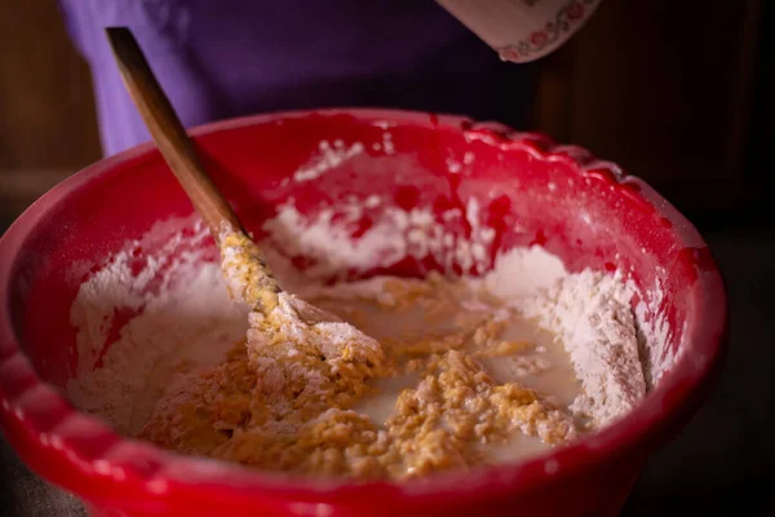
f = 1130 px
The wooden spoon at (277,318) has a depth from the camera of 0.536 m.
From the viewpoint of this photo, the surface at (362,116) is 0.620 m away.
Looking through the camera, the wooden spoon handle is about 0.579 m away.
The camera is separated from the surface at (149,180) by 0.587 m.
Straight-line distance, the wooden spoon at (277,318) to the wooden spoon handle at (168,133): 0.119 m.
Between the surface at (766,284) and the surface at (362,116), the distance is 0.360 m.
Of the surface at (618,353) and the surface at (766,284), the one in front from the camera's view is the surface at (618,353).
